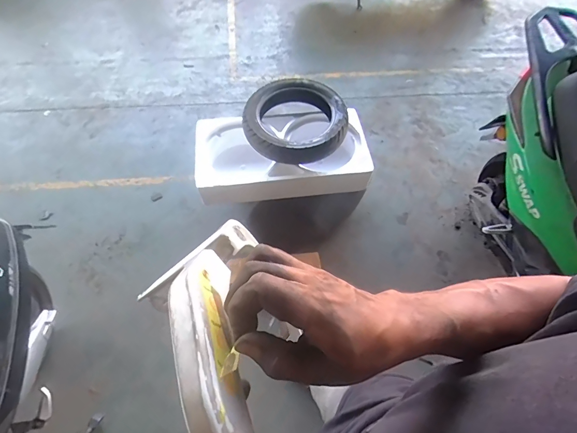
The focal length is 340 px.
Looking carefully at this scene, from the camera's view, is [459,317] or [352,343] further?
[459,317]

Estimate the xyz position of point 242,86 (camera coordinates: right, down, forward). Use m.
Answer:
(-0.299, -0.850, 2.207)

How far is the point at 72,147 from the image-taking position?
1.841 metres

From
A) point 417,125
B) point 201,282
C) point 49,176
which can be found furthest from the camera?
point 417,125

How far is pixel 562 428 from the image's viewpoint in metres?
0.170

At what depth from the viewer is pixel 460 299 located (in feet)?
0.942

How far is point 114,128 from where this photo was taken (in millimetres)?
1925

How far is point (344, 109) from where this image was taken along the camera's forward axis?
1385mm

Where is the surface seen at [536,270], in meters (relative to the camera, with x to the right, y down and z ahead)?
(0.800, 0.174, 1.089)

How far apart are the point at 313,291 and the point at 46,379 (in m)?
1.338

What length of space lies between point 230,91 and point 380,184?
1140 mm

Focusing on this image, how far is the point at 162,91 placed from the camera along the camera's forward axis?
212.3 cm

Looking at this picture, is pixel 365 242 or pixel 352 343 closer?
pixel 352 343

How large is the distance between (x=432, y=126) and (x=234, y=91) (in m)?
1.235

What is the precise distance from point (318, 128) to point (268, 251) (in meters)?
1.271

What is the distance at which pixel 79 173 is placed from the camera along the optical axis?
5.913ft

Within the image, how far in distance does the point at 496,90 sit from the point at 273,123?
5.025ft

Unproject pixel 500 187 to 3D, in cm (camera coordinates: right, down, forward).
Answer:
(83.1, -11.3, 132.8)

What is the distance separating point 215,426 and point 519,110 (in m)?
1.278

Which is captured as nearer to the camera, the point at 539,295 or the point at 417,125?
the point at 539,295

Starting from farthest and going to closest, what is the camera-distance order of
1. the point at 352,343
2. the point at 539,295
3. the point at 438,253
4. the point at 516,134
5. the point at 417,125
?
1. the point at 417,125
2. the point at 438,253
3. the point at 516,134
4. the point at 539,295
5. the point at 352,343

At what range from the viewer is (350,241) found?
5.199ft

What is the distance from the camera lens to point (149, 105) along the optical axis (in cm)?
204.8
